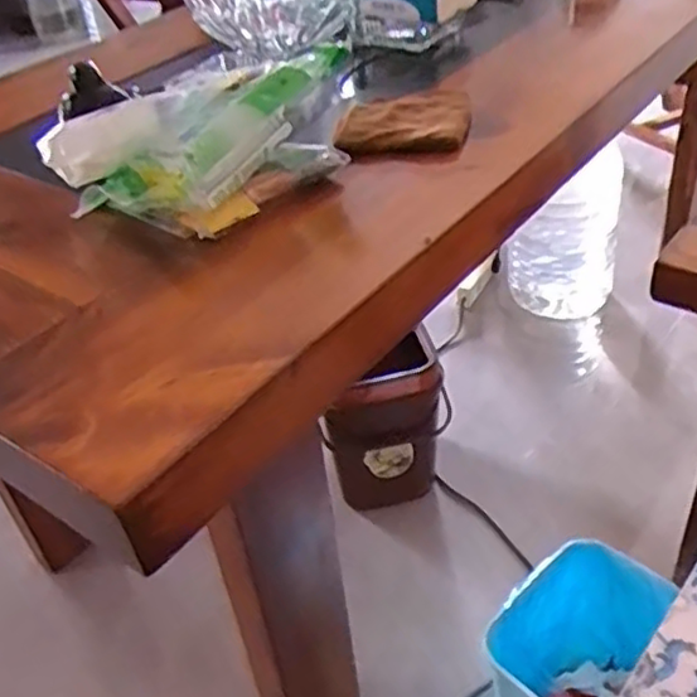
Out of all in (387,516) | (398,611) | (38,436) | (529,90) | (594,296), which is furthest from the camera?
(594,296)

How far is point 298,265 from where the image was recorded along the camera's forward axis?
63.4cm

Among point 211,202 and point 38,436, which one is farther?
point 211,202

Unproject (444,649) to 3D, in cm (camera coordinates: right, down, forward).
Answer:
(13.9, 43.7, 112.6)

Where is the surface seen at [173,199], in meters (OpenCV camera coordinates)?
(-0.148, -0.126, 0.659)

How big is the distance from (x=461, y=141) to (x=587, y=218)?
94.0 centimetres

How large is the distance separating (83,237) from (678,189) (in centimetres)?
135.2

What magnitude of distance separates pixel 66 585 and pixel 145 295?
847mm

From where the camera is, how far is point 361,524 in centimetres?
122.6

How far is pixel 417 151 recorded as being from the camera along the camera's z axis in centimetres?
76.8

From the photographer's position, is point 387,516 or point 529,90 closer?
point 529,90

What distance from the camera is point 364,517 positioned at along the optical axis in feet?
4.091

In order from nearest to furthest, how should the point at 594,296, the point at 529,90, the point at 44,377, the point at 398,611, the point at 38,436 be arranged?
the point at 38,436, the point at 44,377, the point at 529,90, the point at 398,611, the point at 594,296

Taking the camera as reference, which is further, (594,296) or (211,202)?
(594,296)

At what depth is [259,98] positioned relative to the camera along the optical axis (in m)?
0.694

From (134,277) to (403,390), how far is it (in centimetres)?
59.3

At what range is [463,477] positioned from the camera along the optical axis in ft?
4.427

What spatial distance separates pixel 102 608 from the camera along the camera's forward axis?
1243 mm

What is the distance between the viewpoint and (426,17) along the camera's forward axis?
3.472 feet

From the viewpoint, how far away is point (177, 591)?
1.185 m

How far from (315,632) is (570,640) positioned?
329 millimetres

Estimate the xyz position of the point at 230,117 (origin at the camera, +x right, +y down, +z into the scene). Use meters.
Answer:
(-0.103, -0.201, 0.679)

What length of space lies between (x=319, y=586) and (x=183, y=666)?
16.93 inches
